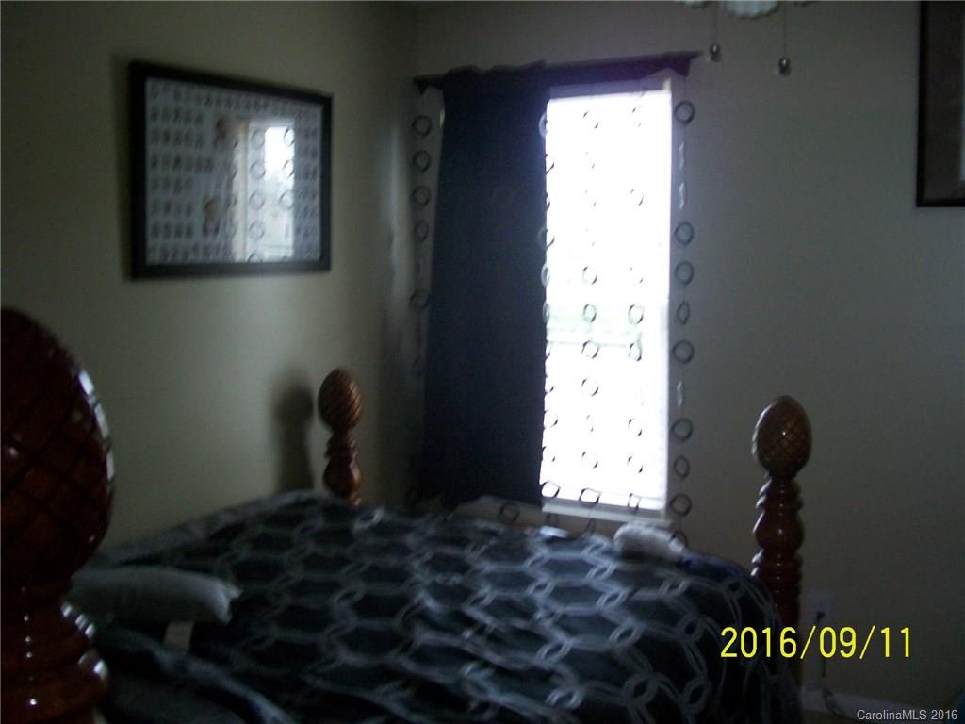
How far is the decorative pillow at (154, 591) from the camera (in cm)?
186.0
